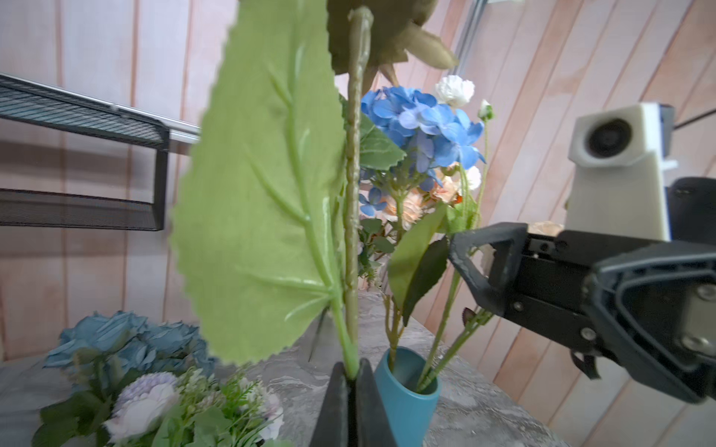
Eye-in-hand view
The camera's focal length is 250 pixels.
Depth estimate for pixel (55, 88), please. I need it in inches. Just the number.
12.8
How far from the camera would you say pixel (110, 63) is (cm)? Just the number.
36.6
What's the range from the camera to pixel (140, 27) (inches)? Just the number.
14.7
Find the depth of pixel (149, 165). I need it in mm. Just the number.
436
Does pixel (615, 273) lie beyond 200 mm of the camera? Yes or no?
no
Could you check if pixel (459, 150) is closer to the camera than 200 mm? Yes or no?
no
